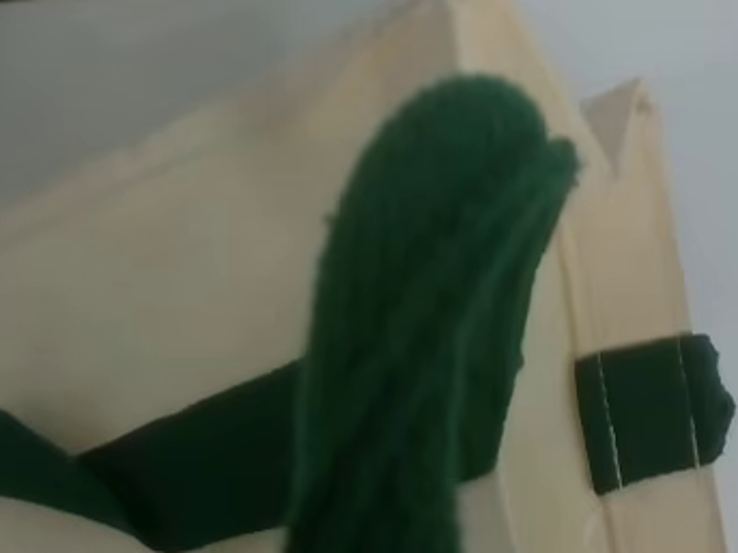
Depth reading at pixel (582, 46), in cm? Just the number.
50.7
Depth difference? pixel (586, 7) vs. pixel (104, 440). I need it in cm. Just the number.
10.3
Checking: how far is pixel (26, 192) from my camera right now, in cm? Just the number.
44.9
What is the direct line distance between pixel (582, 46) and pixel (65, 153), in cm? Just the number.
19.7
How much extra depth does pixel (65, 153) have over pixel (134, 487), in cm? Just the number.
8.8
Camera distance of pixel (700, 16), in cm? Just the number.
51.6
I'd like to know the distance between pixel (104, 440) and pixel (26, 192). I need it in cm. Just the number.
9.5
